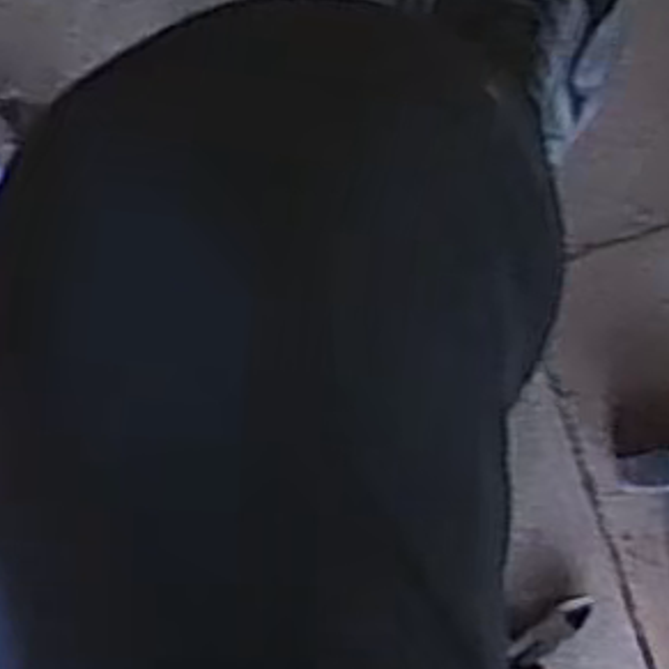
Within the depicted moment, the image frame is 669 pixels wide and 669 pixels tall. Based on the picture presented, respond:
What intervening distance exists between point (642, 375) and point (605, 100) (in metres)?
0.149

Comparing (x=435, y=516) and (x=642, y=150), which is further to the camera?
(x=642, y=150)

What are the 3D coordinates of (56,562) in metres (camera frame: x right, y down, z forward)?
(-0.068, 0.056, 0.360)

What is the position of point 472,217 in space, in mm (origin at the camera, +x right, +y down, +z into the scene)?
(33, -28, 345)

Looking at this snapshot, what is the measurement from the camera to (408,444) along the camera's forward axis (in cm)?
33.4

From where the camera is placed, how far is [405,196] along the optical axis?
33.5cm

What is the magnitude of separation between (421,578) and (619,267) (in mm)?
471

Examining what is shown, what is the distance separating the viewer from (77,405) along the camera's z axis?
1.166 ft

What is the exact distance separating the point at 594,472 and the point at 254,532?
1.598 ft

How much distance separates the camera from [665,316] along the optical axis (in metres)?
0.777

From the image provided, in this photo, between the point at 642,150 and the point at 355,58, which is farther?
the point at 642,150

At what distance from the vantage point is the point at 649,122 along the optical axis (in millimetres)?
780

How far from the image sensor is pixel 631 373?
0.784 meters

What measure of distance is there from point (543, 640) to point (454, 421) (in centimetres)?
48.2

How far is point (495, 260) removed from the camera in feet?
1.155

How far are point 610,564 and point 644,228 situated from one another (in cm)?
18.7

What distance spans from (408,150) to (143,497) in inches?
4.08

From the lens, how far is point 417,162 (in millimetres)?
338

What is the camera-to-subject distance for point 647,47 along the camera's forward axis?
0.776 meters

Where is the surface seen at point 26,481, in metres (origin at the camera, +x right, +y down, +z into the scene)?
(-0.075, 0.036, 0.360)
